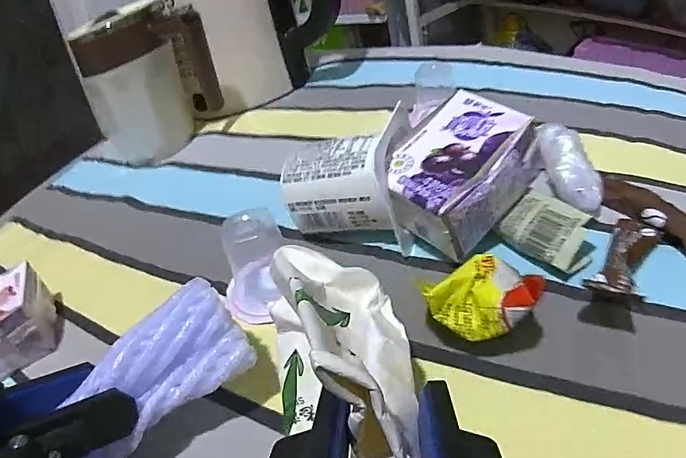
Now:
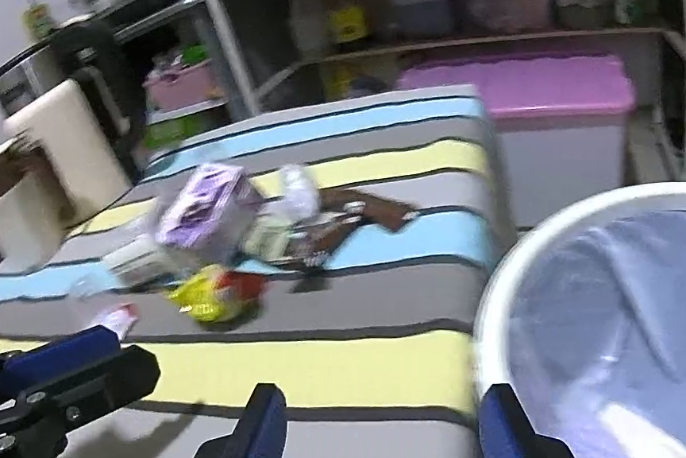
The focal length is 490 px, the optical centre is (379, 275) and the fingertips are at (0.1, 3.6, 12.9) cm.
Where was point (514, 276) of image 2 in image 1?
out of view
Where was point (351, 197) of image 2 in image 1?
[648, 201]
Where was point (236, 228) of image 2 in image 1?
[505, 201]
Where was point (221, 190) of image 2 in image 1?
[499, 141]
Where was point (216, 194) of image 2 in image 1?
[488, 144]
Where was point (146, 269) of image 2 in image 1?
[346, 218]
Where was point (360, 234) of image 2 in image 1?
[654, 256]
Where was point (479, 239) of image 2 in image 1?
out of view
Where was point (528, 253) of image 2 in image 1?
out of view
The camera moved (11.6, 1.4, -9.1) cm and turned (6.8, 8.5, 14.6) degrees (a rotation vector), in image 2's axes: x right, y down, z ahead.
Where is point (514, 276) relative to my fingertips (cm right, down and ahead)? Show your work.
In image 1: out of view, so can't triangulate
Depth ≈ 25.0 cm
Right of the camera ≈ 7.1 cm
Down from the camera ≈ 0.0 cm
From the fingertips = (right, down, depth) − fingertips = (7.1, 0.0, 25.0) − (0.1, 3.6, 12.9) = (7.0, -3.6, 12.1) cm
Between the fingers? no
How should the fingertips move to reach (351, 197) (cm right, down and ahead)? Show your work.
In image 1: (648, 201)
Lens distortion: too large to triangulate
Depth ≈ 34.5 cm
Right of the camera = (x − centre x) × depth ÷ focal length = (351 − 379) × 34.5 ÷ 490 = -2.0 cm
Down from the camera = (y − centre y) × depth ÷ focal length = (197 − 275) × 34.5 ÷ 490 = -5.5 cm
From the fingertips = (right, down, depth) − fingertips = (-2.0, -5.5, 34.5) − (0.1, 3.6, 12.9) = (-2.1, -9.1, 21.6) cm
Between the fingers? no
